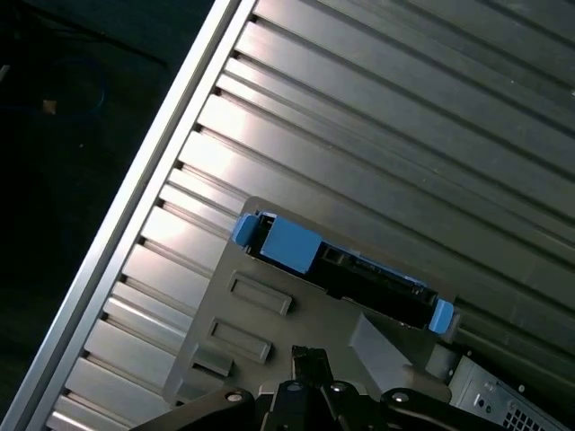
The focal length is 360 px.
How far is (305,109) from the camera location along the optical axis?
0.338 meters

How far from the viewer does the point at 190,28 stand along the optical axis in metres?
1.165

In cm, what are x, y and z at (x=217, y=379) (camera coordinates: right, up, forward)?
(-6.0, -13.8, 30.5)

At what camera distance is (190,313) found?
33.1 cm

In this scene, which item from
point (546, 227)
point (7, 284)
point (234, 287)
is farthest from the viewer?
point (7, 284)

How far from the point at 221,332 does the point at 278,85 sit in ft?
0.772

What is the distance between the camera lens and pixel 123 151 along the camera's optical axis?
115.7 cm

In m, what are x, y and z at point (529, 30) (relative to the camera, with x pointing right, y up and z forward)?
(0.235, 0.184, 0.341)

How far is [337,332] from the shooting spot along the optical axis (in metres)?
0.328

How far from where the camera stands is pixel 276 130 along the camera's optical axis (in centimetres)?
33.7

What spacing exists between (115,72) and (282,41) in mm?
1048

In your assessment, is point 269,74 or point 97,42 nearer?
point 269,74

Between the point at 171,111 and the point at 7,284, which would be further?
the point at 7,284

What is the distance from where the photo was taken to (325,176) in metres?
0.337

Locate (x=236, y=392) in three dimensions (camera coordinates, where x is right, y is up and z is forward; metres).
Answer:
(-0.016, -0.054, 0.110)

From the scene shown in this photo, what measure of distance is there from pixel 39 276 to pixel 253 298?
1.146 meters

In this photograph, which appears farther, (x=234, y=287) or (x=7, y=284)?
(x=7, y=284)

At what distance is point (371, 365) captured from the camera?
10.23 inches

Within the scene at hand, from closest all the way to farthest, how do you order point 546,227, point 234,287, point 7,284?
point 234,287
point 546,227
point 7,284

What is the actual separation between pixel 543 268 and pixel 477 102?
0.172m

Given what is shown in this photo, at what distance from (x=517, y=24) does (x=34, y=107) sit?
134.1 centimetres

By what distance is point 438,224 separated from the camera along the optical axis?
0.338 m

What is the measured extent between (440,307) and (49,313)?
1320mm
